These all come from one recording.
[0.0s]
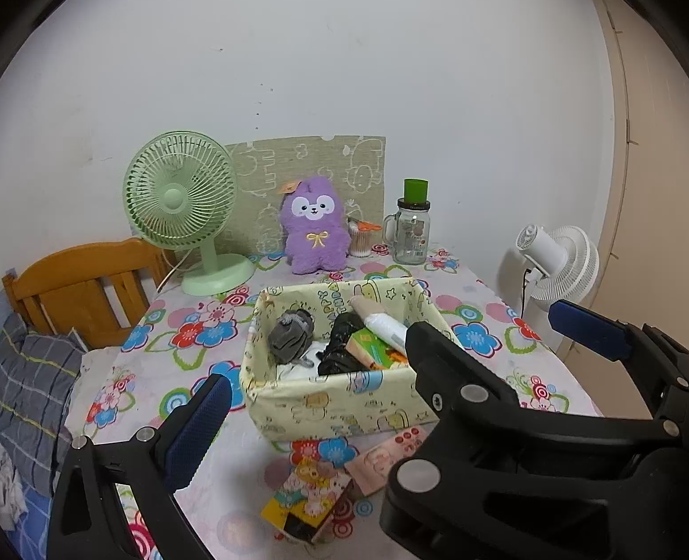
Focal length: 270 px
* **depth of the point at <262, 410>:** 19.8 centimeters
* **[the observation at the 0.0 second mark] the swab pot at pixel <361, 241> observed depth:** 62.6 centimeters
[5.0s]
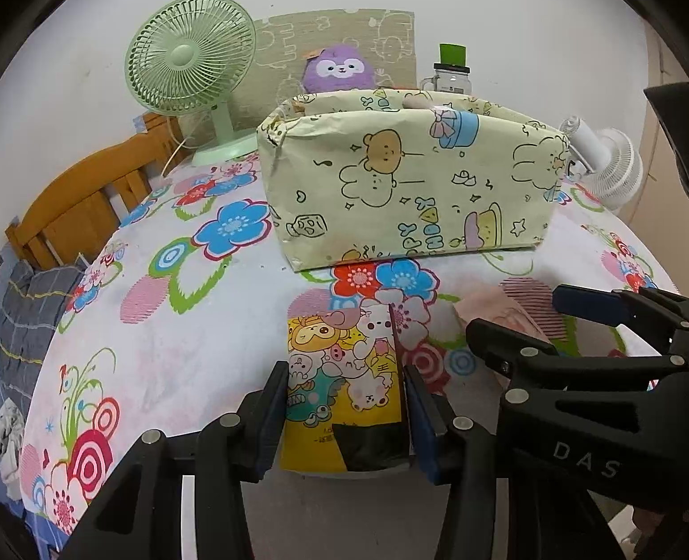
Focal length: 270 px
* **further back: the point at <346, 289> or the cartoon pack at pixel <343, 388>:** The point at <346, 289>
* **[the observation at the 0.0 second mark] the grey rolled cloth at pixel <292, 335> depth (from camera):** 28.9 centimeters
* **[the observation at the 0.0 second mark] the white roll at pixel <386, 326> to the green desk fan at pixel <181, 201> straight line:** 36.5 centimeters
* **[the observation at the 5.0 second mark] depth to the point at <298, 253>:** 16.9 centimeters
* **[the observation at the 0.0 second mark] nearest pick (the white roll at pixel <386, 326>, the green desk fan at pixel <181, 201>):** The white roll
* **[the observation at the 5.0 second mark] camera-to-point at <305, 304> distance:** 16.3 centimeters
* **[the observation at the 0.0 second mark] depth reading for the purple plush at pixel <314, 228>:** 55.2 centimeters
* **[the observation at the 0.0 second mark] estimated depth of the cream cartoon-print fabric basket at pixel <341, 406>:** 21.2 centimeters
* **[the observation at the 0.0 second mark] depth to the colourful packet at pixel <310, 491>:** 17.6 centimeters
